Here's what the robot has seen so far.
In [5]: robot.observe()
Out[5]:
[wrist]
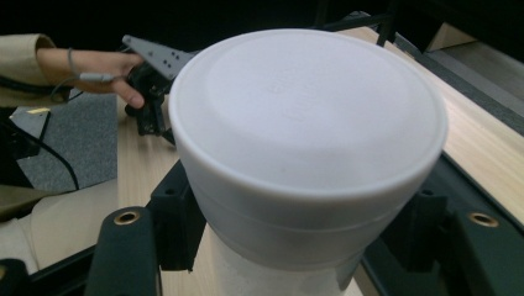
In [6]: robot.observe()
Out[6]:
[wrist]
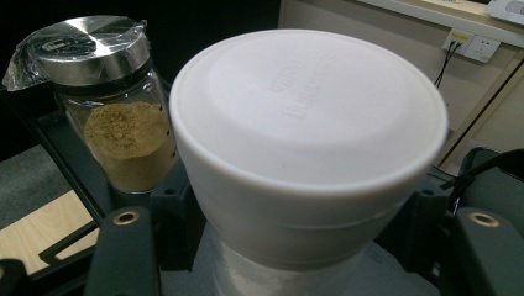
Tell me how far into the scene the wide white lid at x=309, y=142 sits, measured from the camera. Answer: 2.1 in, roughly.
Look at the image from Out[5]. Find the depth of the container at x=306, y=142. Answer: Depth: 2.1 in.
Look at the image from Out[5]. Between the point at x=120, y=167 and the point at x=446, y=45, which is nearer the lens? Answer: Should be the point at x=120, y=167.
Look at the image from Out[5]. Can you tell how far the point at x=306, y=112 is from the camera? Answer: It's 2.3 in away.
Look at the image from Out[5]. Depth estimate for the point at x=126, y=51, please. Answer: The depth is 15.2 in.
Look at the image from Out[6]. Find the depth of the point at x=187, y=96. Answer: It's roughly 2.4 in from the lens.
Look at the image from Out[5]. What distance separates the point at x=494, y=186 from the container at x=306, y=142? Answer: It's about 17.3 in.
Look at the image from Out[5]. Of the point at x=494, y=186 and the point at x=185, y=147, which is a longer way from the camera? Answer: That would be the point at x=494, y=186.
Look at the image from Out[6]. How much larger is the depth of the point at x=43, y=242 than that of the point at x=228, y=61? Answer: That's about 16.0 in.
